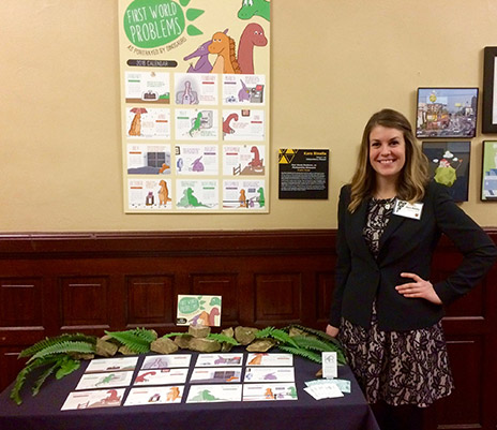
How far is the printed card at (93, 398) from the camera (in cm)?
147.3
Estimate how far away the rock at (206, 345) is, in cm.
186.0
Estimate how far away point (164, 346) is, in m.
1.851
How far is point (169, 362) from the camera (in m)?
1.755
